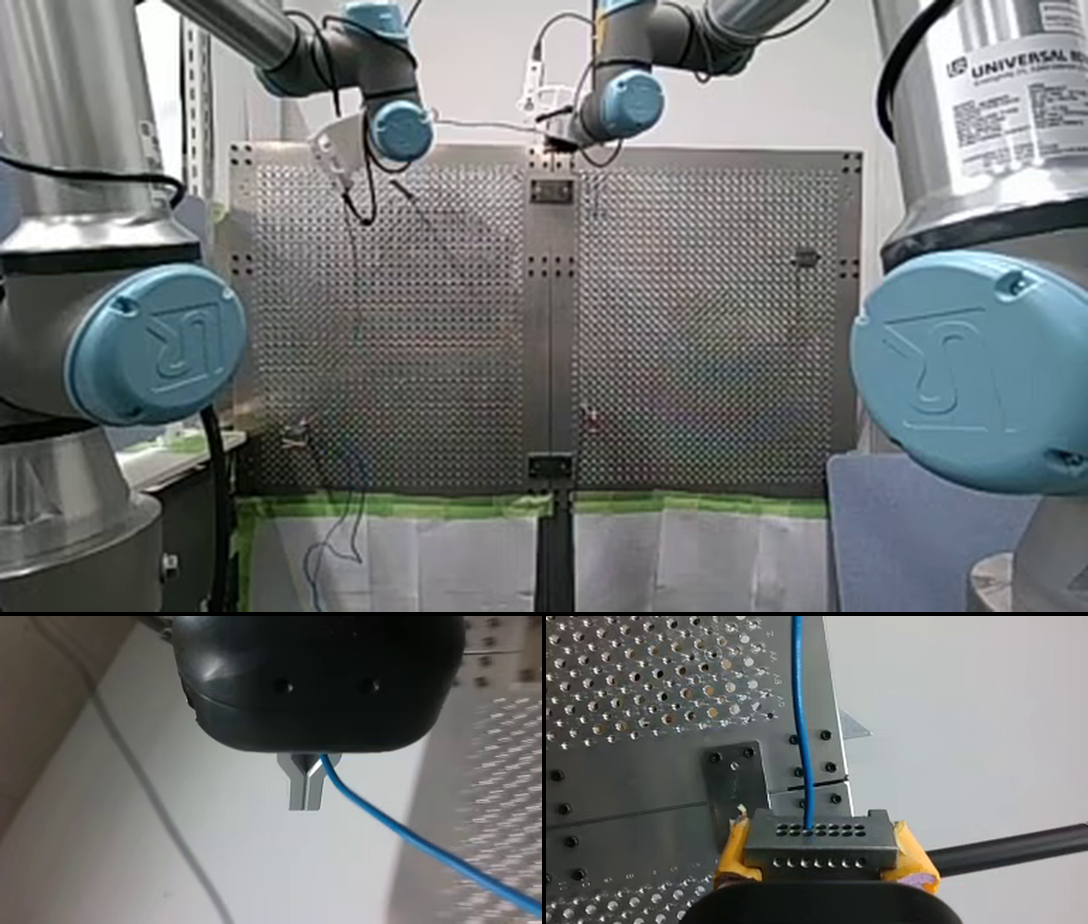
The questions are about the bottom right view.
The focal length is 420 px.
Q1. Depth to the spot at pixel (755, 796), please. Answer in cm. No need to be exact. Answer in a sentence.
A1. The distance between the lens and the spot at pixel (755, 796) is 39 cm.

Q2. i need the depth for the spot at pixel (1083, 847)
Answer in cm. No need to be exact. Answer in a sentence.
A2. Looking through the camera, the spot at pixel (1083, 847) is about 45 cm away.

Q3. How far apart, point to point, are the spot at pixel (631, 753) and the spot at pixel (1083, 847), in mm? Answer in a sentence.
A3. Going straight from the spot at pixel (631, 753) to the spot at pixel (1083, 847) covers 459 mm.

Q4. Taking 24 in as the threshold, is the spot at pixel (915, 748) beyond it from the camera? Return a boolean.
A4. false

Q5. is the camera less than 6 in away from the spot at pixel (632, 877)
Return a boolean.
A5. false

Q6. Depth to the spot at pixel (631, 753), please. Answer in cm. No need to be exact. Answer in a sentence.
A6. The spot at pixel (631, 753) is at a depth of 38 cm.

